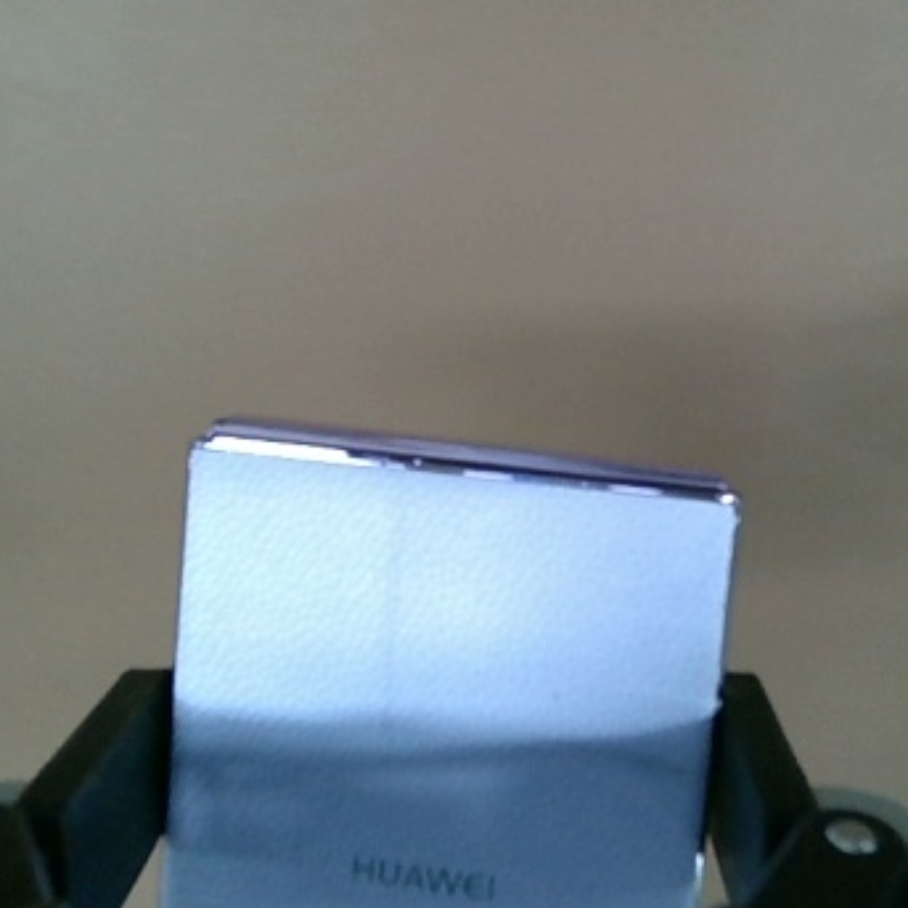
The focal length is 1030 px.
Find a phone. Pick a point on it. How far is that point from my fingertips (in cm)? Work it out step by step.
Where the fingertips would meet: at (450, 710), depth: about 16.4 cm
Phone: at (448, 649), depth: about 13.4 cm
Ahead = object depth - fingertip depth = 13.4 - 16.4 = -3.0 cm
Right of the fingertips: about 0.2 cm
Down from the fingertips: about -1.9 cm
Distance = sqrt(ahead^2 + right^2 + down^2) = sqrt((-3.0)^2 + 0.2^2 + (-1.9)^2) = 3.6 cm
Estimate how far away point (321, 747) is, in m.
0.135
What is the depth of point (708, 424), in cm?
49.8
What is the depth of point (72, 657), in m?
0.479
